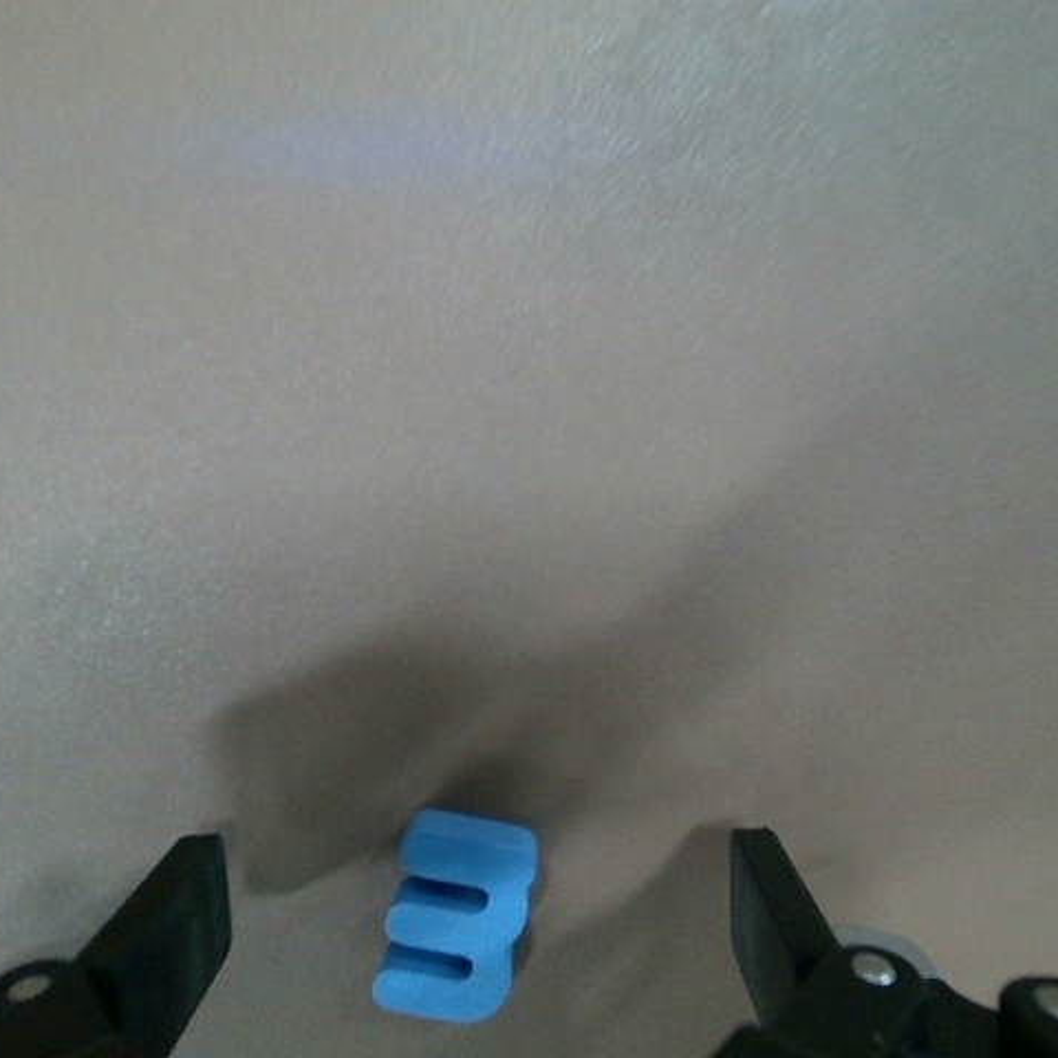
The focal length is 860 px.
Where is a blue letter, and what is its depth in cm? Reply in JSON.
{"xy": [461, 915], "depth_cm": 15.0}
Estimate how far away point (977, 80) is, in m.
0.134
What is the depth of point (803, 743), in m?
0.154
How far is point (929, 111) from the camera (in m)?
0.135
